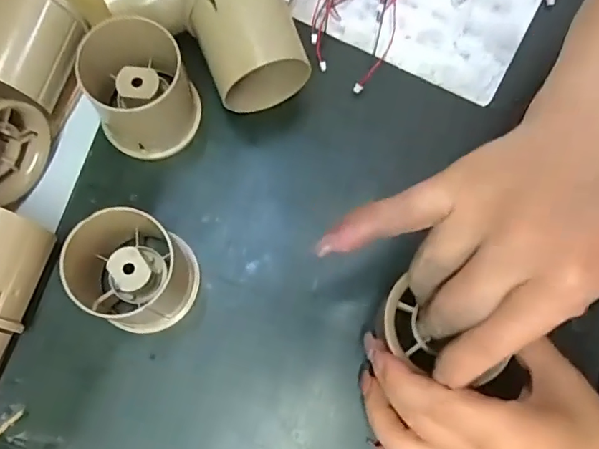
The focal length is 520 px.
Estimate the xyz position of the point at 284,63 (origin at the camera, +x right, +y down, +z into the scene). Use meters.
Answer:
(-0.008, -0.079, 0.264)

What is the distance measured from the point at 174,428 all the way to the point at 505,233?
0.607 ft

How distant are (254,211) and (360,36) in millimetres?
121

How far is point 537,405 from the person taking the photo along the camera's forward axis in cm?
20.4

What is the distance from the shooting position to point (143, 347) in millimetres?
265

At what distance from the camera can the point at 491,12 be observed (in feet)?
1.05

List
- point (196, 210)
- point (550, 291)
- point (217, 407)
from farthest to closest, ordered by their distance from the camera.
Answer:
point (196, 210) > point (217, 407) > point (550, 291)

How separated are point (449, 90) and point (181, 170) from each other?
0.528 ft

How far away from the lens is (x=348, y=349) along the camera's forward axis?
0.885 feet

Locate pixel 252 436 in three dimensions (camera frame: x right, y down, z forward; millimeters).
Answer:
(-24, 108, 254)

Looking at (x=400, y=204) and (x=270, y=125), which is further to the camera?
(x=270, y=125)

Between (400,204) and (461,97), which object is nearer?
(400,204)

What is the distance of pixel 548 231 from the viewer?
16.4 centimetres

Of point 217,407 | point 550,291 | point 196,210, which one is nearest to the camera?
point 550,291

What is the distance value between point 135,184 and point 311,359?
13.8 cm

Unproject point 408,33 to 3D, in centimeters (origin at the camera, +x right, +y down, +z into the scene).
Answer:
(6.4, -11.2, 31.6)

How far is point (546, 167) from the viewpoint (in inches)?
7.04

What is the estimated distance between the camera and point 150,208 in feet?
0.95

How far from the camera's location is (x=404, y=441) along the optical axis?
0.712 ft

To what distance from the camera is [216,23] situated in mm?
264

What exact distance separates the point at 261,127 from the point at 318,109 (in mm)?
36

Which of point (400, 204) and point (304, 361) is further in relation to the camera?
point (304, 361)

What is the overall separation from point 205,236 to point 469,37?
19.4 centimetres
